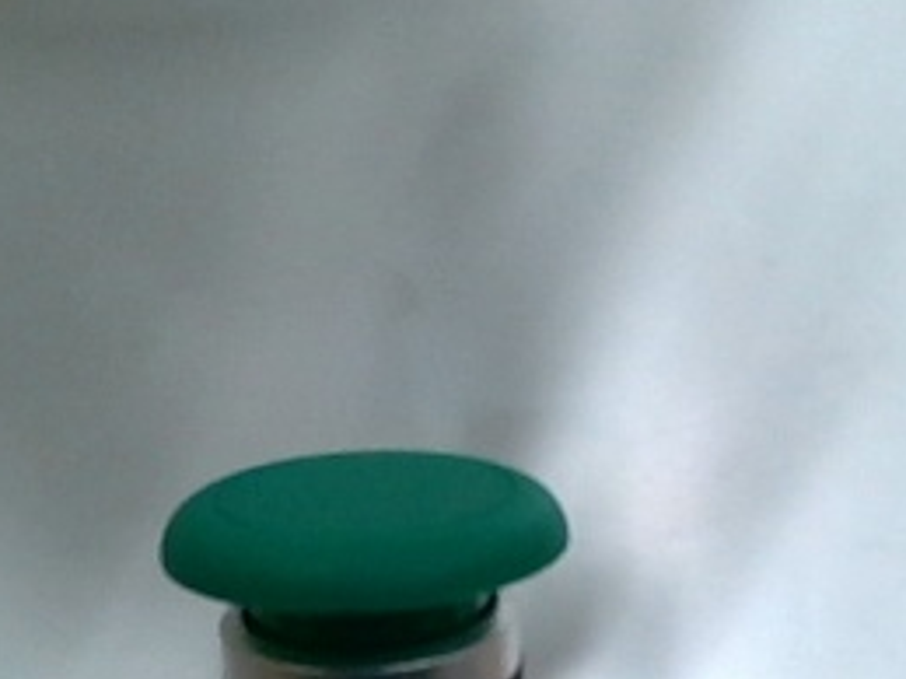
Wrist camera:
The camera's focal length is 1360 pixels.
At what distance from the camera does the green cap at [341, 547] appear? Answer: around 13 cm
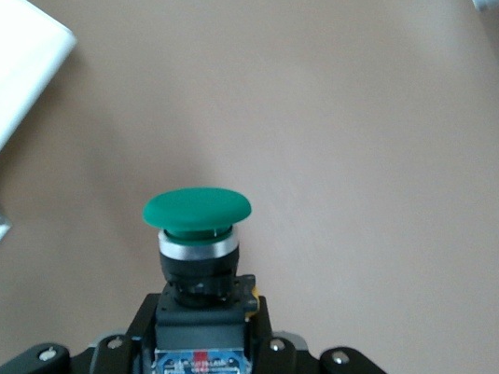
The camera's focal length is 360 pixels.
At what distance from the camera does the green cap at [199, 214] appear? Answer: around 13 cm
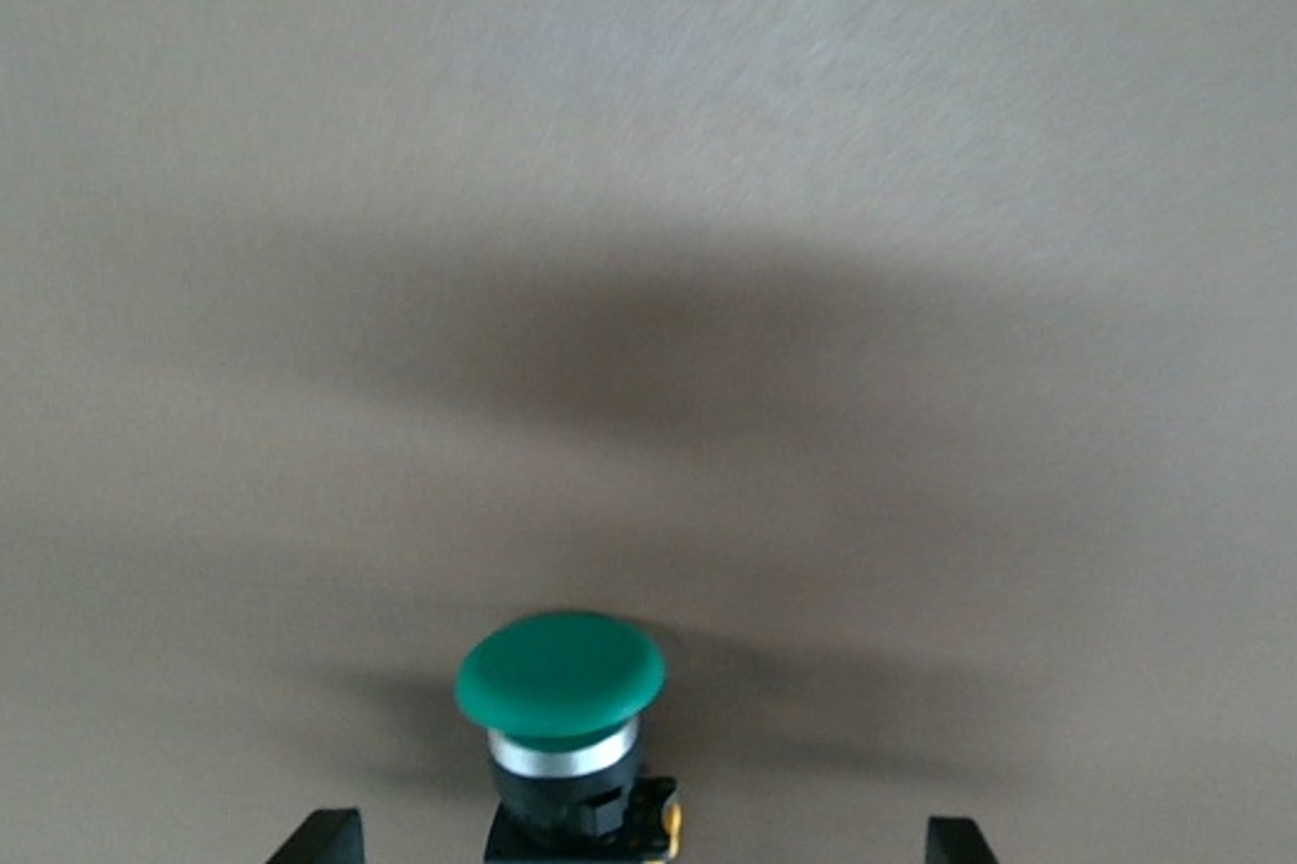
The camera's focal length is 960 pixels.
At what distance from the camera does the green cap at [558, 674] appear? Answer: around 18 cm
